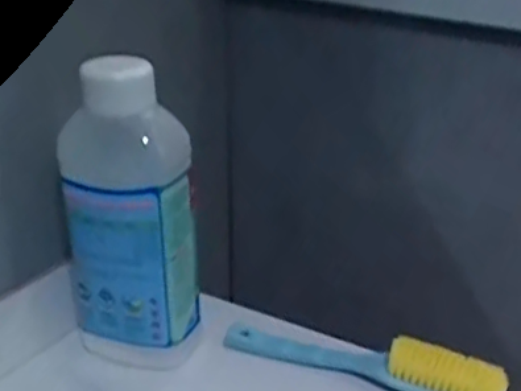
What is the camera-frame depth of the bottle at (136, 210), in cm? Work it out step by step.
Opposite edges: (118, 55), (136, 366)
Actual span across the line of sight ≈ 23.4 cm
Span in pixels = √((136 − 118)² + (366 − 55)²) = 312 px
Focal length ≈ 730 px
Depth = focal length × actual span / span in pixels = 730 × 23.4 / 312 = 54.8 cm
